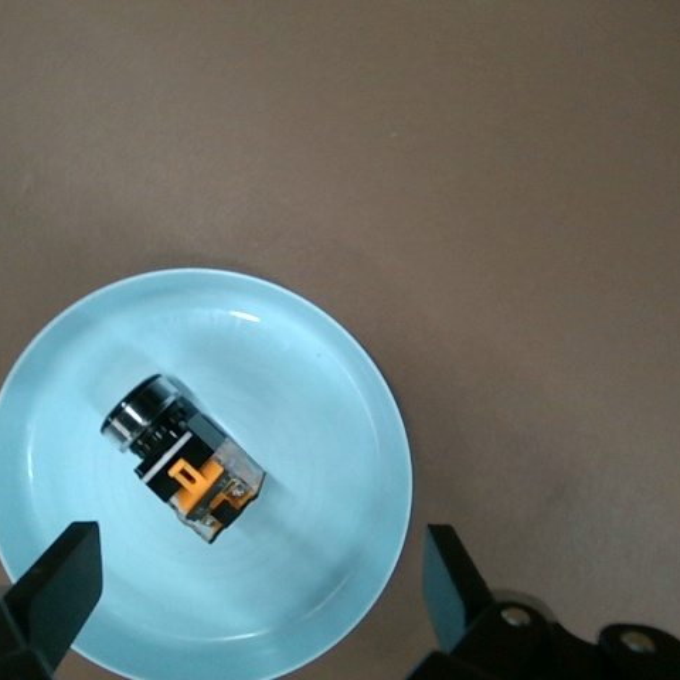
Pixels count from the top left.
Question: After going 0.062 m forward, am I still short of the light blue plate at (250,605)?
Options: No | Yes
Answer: Yes

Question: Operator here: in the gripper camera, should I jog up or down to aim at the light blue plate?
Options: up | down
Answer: down

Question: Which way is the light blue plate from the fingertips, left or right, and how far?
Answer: left: 0.011 m

